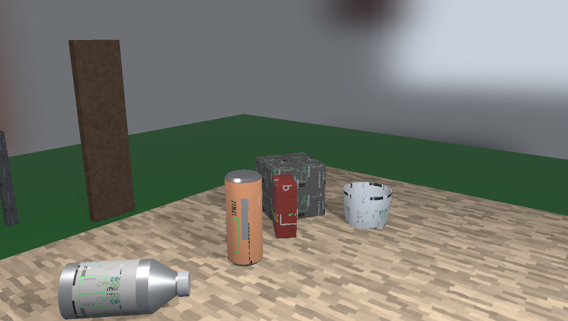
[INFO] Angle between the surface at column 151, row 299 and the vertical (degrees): 1 deg
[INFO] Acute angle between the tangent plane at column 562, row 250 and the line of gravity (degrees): 90 deg
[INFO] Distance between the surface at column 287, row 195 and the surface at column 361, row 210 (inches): 5.4 inches
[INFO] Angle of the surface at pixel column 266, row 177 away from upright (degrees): 0 deg
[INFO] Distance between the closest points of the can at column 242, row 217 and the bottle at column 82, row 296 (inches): 3.9 inches
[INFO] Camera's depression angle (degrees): 15 deg
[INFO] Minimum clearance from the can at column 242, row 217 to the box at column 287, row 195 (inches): 2.3 inches
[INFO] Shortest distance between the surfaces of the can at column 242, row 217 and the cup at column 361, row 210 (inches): 7.2 inches
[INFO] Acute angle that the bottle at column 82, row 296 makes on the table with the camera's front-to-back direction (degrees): 84 deg
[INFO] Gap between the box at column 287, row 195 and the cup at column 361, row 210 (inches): 3.7 inches
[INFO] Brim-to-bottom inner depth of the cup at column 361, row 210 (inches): 2.2 inches
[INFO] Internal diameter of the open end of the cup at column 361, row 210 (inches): 3.3 inches
